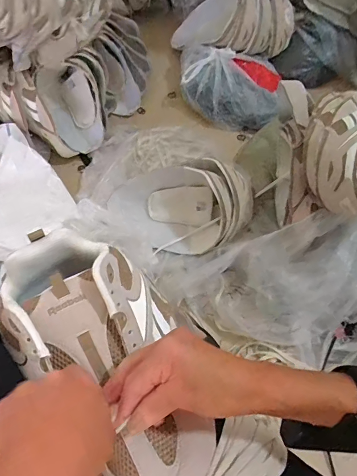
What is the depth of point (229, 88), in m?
0.883
